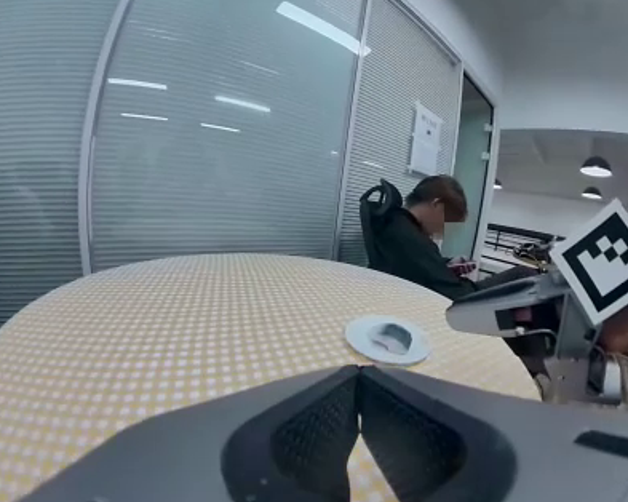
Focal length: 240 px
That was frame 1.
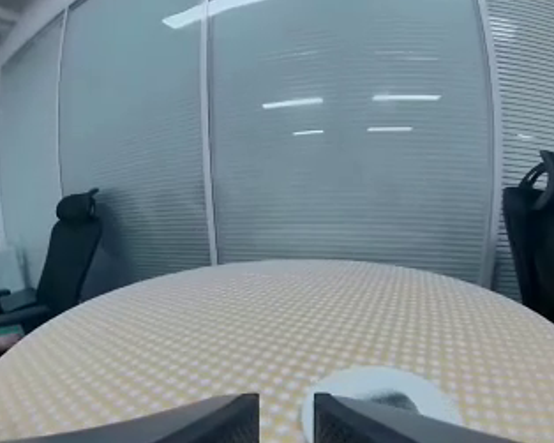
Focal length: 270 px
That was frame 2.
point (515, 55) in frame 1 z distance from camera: 173 centimeters
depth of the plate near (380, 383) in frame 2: 24 centimeters
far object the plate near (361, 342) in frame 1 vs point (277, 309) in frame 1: point (277, 309) in frame 1
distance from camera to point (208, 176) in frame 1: 88 centimeters
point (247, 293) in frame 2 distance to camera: 58 centimeters
